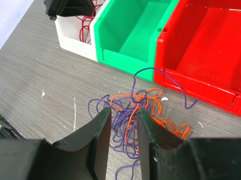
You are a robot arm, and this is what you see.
Prompt: Say whether the red bin near (x=221, y=43) is left of the gripper. Yes or no?
Response: No

Prompt: How far must I push the gripper forward so the fingertips line up with the red bin near (x=221, y=43)?
Response: Roughly 144 millimeters

